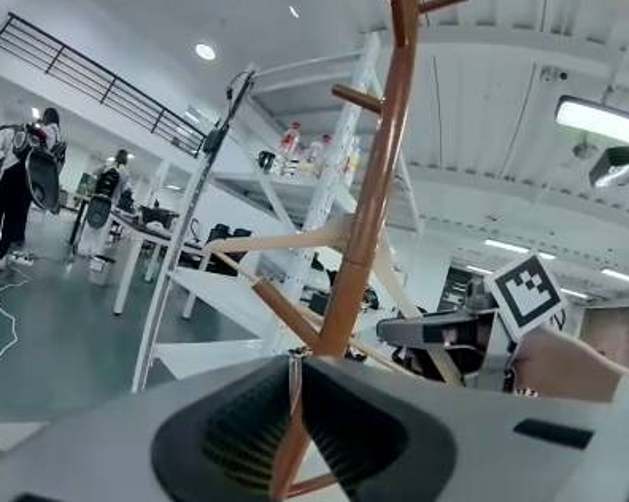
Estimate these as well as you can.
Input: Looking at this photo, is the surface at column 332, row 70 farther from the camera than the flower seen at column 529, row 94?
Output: No flower visible.
Input: Find the distance between the rack seen at column 359, row 223 and the surface at column 277, row 280.
Output: 1.031 m.
Input: How far is the surface at column 229, row 401 away from the surface at column 353, row 367?
Output: 0.053 m.
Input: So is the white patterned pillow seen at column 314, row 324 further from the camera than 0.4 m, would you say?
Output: Not visible.
